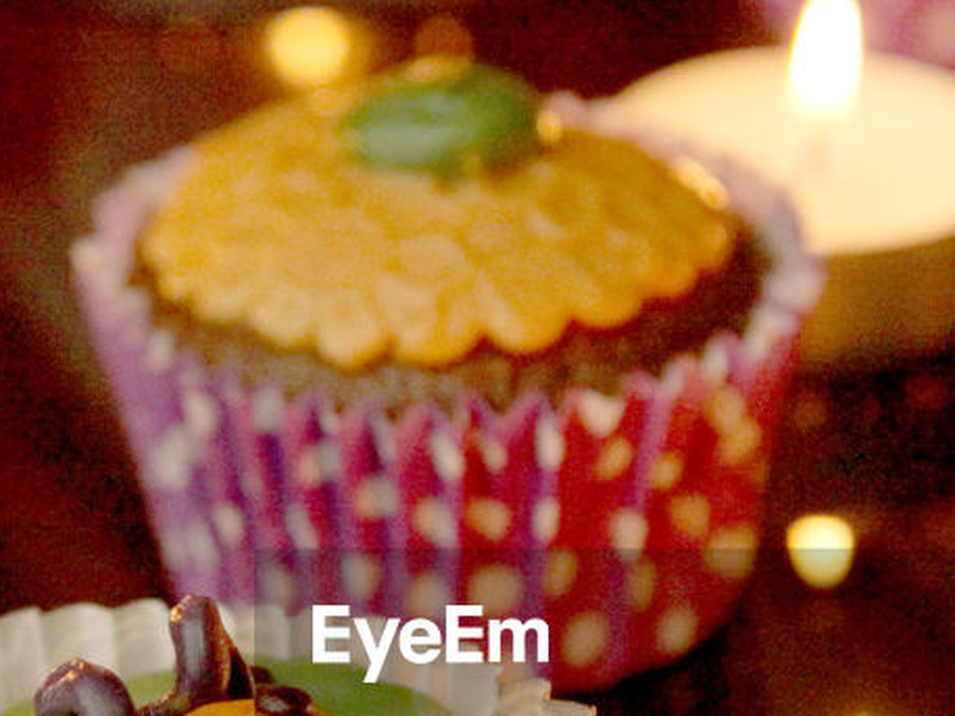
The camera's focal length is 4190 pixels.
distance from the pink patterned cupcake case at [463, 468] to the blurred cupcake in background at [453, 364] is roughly 0.9 cm
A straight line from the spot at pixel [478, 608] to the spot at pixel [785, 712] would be 3.0 cm long.
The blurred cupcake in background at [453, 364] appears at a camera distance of 37.3 cm.
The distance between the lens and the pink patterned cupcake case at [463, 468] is 37.3 cm.
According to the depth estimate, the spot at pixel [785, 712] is 38.7 cm from the camera.
